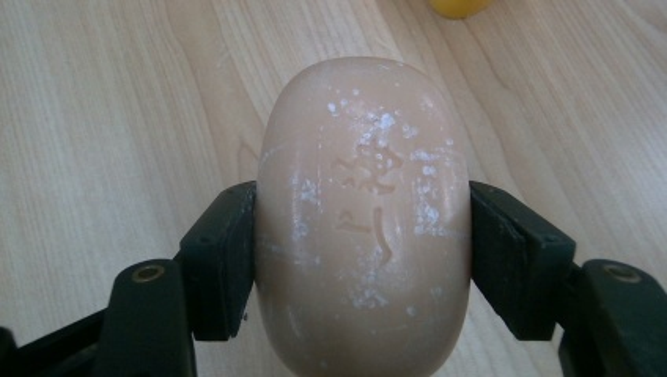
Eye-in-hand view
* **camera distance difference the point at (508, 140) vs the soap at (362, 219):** 8.9 cm
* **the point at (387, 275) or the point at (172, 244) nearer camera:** The point at (387, 275)
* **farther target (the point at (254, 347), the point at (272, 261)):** The point at (254, 347)
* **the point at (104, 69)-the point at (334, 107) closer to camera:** The point at (334, 107)
